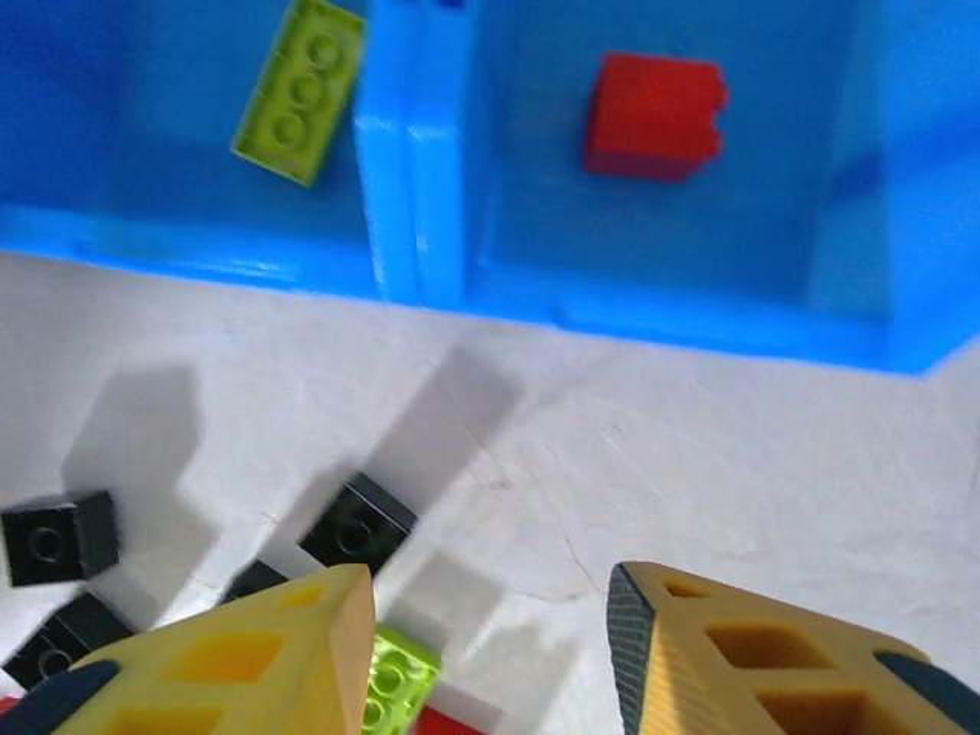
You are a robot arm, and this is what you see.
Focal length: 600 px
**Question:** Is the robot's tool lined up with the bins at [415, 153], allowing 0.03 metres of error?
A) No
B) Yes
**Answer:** A

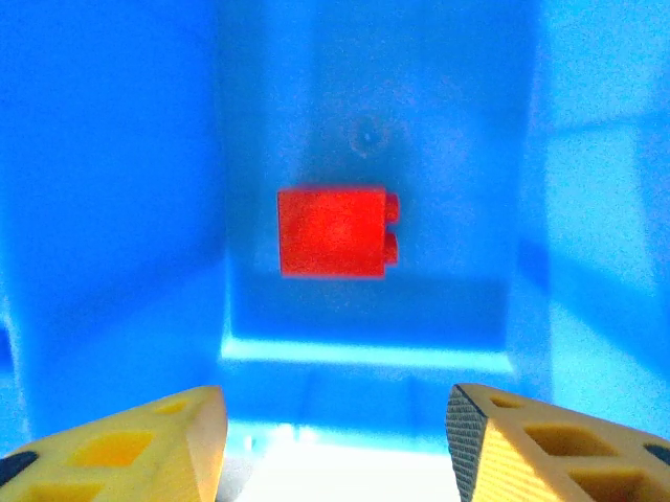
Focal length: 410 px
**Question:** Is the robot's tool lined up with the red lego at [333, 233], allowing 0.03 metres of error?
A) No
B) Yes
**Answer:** B

